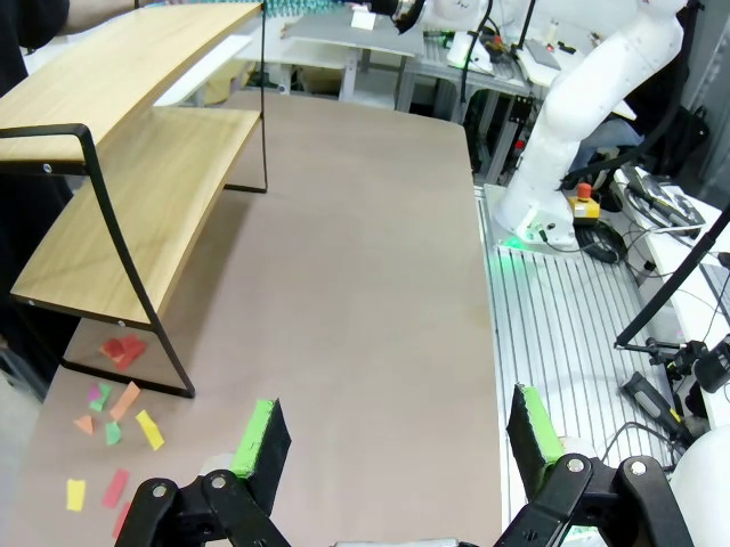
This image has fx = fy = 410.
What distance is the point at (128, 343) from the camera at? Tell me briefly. That's 49.3 centimetres.
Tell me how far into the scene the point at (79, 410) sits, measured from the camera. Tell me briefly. The camera is 41.9 centimetres from the point at (79, 410).
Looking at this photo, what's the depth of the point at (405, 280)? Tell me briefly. It's 63.2 centimetres away.
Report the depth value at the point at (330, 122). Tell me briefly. I'd estimate 90.7 centimetres.
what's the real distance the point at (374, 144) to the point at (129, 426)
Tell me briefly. My estimate is 72.9 centimetres.
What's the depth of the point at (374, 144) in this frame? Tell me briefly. 87.2 centimetres, roughly.
